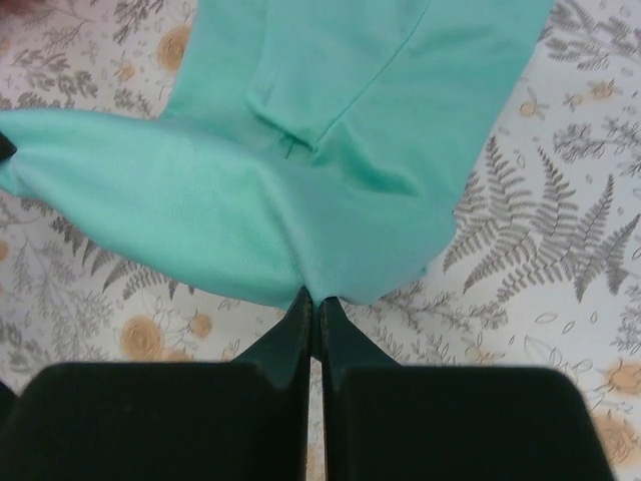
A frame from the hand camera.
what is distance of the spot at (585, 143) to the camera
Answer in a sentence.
The camera is separated from the spot at (585, 143) by 0.24 m.

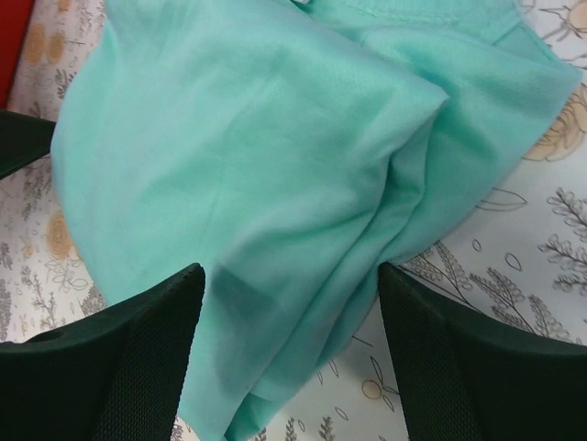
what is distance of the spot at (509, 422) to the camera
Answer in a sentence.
The camera is separated from the spot at (509, 422) by 0.06 m.

